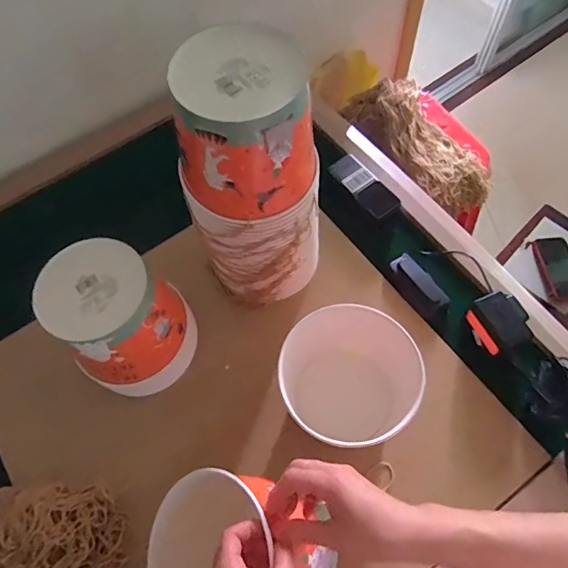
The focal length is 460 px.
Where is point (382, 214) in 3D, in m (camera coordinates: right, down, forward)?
(0.155, -0.110, 0.729)

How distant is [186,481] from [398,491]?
0.28m

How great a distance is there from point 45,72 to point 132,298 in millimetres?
574

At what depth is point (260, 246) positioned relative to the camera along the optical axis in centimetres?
56.1

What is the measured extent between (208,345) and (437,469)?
465 mm

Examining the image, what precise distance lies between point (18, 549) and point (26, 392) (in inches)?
10.14

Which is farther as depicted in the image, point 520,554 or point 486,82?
point 486,82

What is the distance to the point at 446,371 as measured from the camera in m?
0.65

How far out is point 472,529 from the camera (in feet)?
1.22

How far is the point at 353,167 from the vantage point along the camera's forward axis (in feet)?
2.54

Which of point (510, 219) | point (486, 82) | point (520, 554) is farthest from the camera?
point (486, 82)

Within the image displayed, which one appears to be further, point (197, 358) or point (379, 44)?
point (379, 44)

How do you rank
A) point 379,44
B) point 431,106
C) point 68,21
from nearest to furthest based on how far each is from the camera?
point 68,21 → point 431,106 → point 379,44

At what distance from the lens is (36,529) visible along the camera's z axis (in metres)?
0.52

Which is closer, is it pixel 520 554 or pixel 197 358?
pixel 520 554

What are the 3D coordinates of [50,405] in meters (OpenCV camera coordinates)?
(-0.368, 0.191, 0.729)

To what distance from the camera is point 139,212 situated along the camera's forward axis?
0.93 m

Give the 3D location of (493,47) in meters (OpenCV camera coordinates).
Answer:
(0.831, -0.938, 1.838)

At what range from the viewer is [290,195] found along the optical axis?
1.665 ft

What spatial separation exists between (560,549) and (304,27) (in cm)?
135.2

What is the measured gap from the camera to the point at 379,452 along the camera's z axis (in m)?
0.62

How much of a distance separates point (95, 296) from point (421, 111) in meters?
0.84

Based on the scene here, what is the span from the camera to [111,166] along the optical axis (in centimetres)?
88.7
